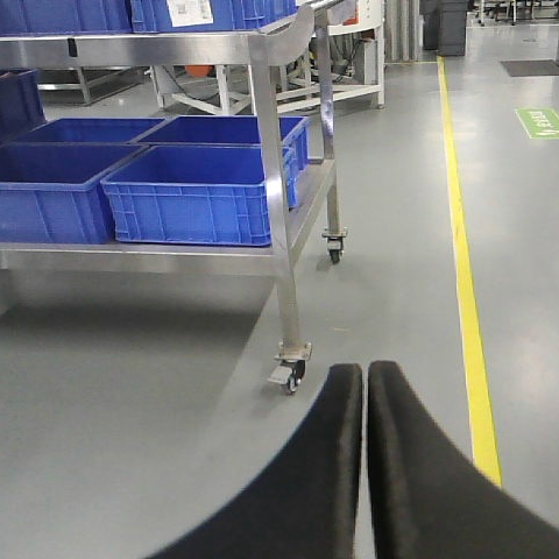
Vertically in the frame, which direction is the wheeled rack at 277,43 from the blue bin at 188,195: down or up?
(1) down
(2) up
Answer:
2
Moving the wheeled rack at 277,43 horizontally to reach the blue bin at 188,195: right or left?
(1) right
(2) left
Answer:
2
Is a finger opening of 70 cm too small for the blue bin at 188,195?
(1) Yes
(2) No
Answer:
2
